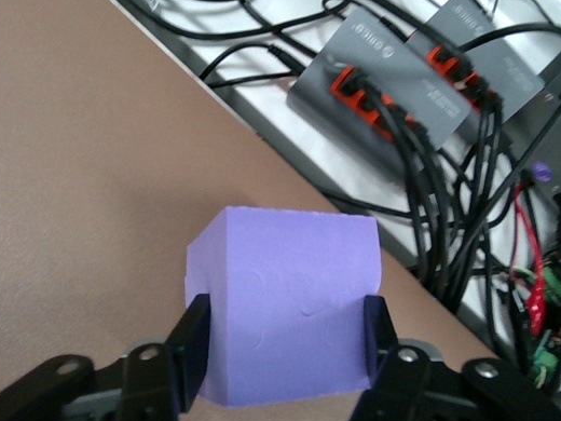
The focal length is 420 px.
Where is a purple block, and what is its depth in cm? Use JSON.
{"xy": [286, 275], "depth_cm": 14.2}
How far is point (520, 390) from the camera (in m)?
0.099
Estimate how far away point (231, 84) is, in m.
0.249
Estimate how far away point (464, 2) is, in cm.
28.9
